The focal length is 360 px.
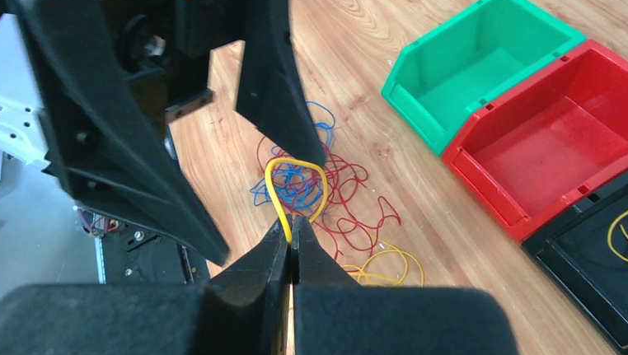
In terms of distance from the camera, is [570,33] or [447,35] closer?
[570,33]

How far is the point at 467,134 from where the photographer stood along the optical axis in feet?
1.215

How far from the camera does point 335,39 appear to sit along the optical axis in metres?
0.572

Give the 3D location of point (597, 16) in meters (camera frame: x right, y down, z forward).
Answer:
(0.364, -0.207, 0.455)

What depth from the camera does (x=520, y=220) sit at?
338 millimetres

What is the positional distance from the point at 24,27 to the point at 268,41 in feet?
0.375

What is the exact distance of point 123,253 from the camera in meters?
0.504

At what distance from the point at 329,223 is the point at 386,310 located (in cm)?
41.1

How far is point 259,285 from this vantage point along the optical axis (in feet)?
0.242

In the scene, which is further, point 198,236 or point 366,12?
point 366,12

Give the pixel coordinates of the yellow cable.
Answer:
(295, 158)

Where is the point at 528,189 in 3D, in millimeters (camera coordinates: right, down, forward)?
(234, 13, 387)

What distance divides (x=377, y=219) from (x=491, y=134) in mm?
161

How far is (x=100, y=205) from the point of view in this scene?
0.164 meters

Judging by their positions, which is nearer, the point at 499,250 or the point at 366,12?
the point at 499,250

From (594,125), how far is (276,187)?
14.93 inches

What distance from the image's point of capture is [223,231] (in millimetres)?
478

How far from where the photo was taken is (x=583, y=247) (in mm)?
348
